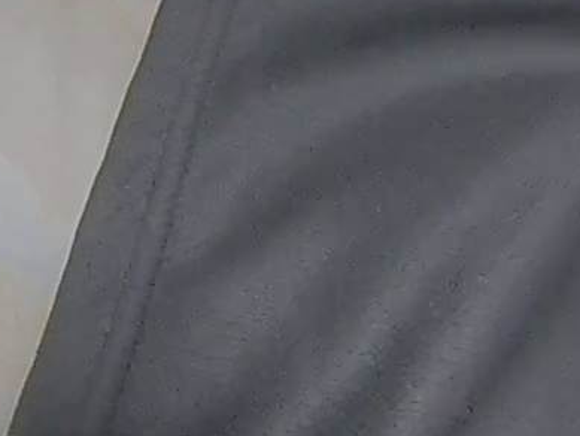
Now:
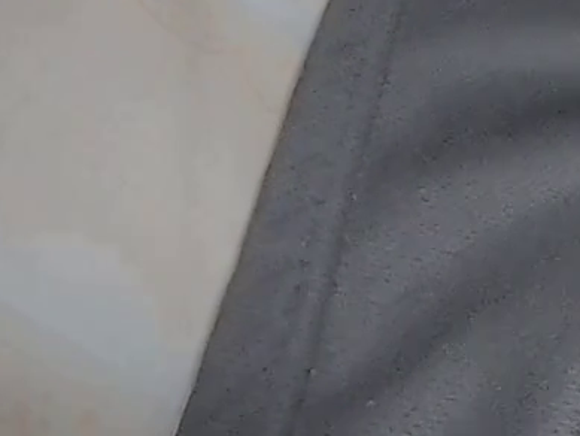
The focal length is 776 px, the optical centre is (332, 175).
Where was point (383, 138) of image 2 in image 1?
[235, 53]
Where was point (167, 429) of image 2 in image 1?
[50, 294]
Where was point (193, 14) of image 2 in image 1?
out of view
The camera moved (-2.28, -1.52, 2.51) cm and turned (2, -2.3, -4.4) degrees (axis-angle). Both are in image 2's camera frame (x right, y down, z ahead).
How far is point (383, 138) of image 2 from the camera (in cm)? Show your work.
Same point in image 1: (235, 53)
Lens distortion: small
Without the rotation = (235, 53) rotated by (-2, 2.3, 4.4) degrees = (275, 75)
Parallax in x = 275 − 383 = -108 px
Pixels from centre = 275 − 332 = -57 px
Depth = (focal length × move right − pixels from centre × move ahead) ÷ parallax = (776 × (-2.28) − (-57) × 2.51) ÷ (-108) = (-1769.28 − (-143.07)) ÷ (-108) = -1626.21 ÷ (-108) = 15.1 cm
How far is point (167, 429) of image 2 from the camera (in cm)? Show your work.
Same point in image 1: (50, 294)
Lens distortion: too large to triangulate
Depth ≈ 11.1 cm
